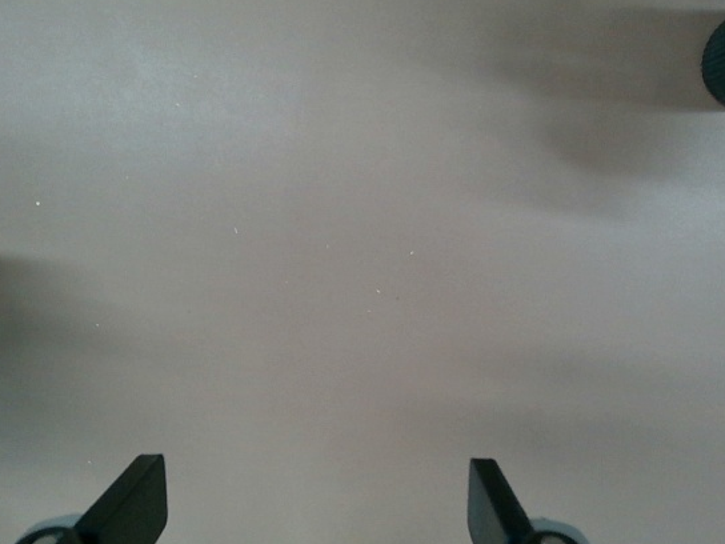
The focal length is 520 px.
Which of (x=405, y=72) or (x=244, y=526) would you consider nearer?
(x=405, y=72)

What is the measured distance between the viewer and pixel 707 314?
565mm

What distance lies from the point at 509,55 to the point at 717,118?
0.225 metres

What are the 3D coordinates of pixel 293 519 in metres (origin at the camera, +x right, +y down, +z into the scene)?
(-0.083, 0.299, 0.613)

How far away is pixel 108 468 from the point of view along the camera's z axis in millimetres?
609

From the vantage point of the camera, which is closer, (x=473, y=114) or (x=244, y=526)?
(x=473, y=114)

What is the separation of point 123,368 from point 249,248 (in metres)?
0.208

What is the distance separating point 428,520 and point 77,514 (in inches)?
16.90

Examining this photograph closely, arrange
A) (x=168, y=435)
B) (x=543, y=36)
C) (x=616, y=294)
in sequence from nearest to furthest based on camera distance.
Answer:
(x=543, y=36)
(x=616, y=294)
(x=168, y=435)

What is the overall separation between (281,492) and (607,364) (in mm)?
405

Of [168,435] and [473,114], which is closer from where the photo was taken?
[473,114]

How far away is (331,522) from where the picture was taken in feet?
2.008

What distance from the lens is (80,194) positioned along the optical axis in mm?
562

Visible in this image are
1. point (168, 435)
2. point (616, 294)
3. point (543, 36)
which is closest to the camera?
point (543, 36)

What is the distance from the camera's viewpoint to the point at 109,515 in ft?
0.378

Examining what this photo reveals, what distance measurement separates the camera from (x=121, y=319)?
0.582 m

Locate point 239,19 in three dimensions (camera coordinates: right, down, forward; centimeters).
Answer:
(-12.7, -26.0, 53.3)

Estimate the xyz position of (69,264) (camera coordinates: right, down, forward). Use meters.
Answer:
(-0.329, -0.008, 0.573)

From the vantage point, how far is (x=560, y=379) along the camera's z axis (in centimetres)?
58.0

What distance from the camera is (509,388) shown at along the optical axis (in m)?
0.583

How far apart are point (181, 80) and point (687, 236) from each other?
563mm

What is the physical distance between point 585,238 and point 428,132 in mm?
204

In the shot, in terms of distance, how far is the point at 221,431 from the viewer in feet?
1.964
